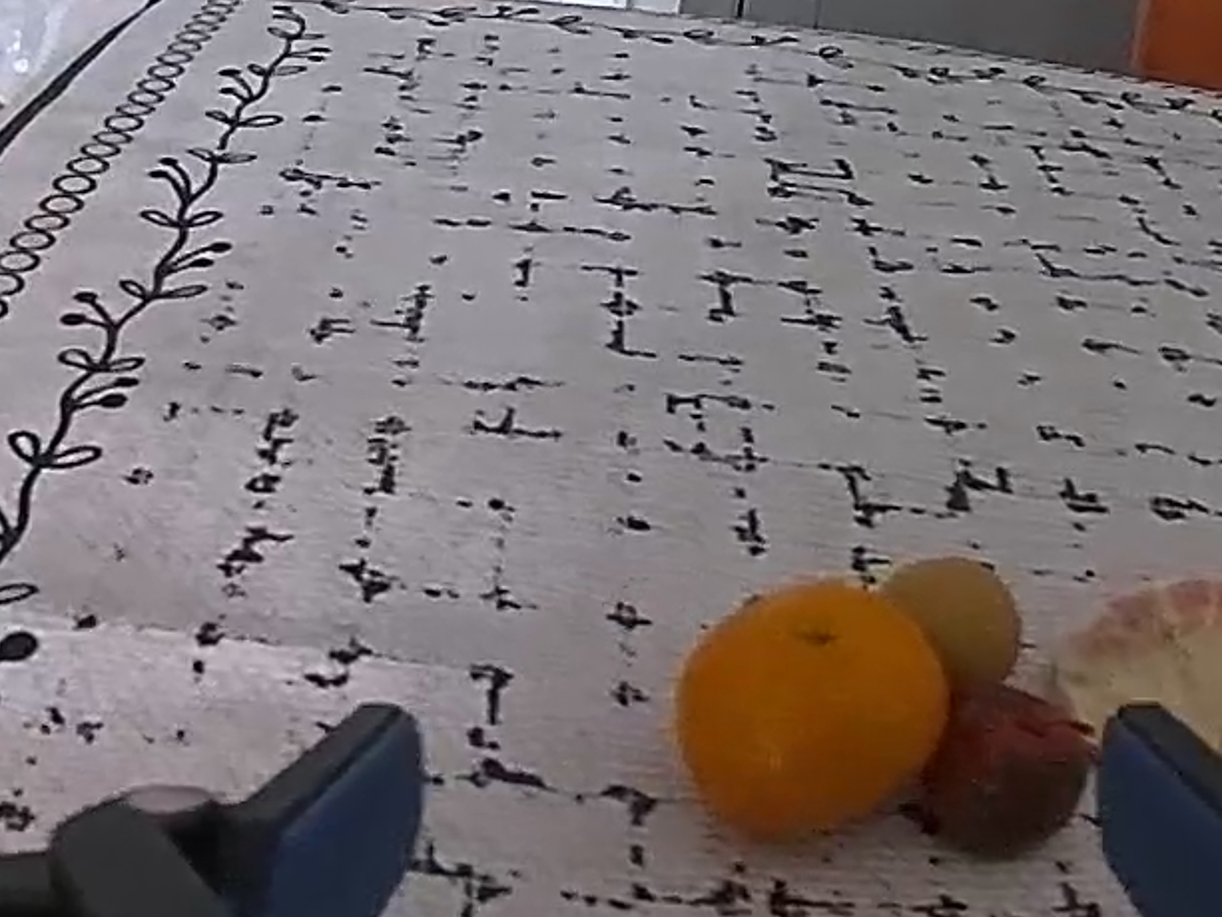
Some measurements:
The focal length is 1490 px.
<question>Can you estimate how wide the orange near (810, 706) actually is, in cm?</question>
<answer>3.7</answer>
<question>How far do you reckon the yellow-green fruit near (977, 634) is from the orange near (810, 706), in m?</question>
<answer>0.044</answer>
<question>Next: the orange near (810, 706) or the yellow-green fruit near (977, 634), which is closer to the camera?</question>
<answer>orange</answer>
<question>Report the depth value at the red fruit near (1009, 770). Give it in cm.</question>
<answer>20.8</answer>
